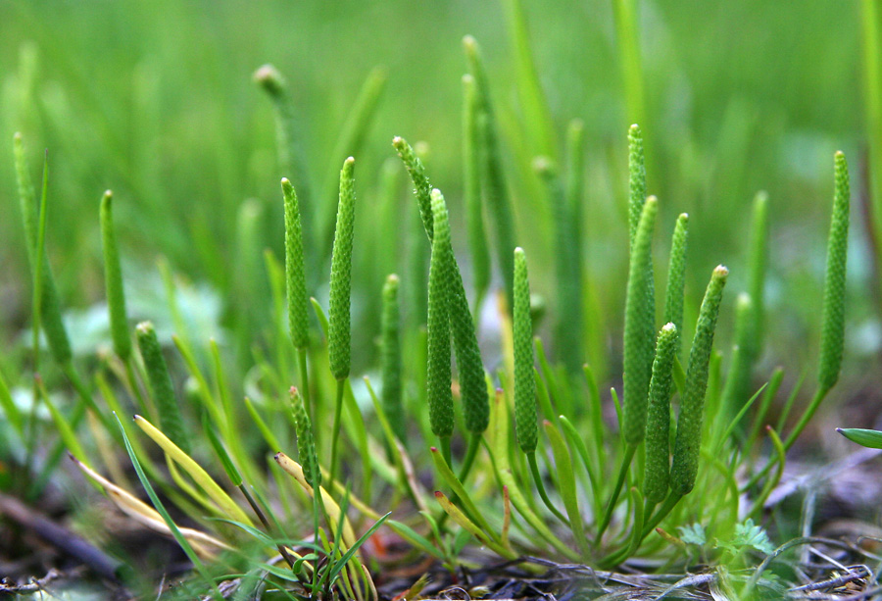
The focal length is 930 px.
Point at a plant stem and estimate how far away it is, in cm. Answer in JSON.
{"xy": [336, 429], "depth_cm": 12.8}
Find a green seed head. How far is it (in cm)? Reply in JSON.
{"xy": [639, 327], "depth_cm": 11.3}
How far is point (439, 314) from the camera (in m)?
0.114
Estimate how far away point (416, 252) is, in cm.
16.3
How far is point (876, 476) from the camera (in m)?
0.169
